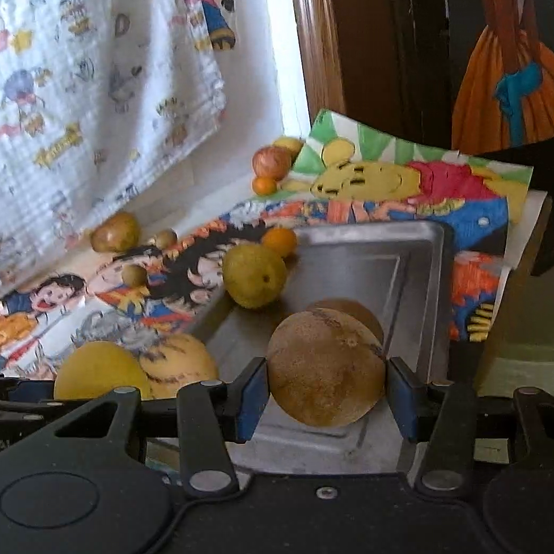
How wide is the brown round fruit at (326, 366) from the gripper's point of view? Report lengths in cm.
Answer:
3.9 centimeters
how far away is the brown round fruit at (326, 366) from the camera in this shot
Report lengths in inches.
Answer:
5.0 inches
